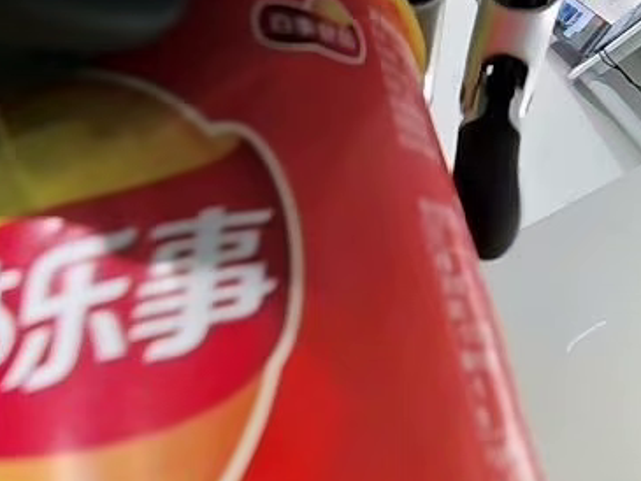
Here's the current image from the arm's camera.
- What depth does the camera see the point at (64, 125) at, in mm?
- 65 mm
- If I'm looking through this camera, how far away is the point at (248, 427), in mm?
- 56 mm
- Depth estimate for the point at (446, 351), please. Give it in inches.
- 2.4 in
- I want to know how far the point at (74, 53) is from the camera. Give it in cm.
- 6.4 cm
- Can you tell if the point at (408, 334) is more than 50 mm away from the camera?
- yep
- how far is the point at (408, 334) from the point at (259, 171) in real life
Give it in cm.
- 2.5 cm
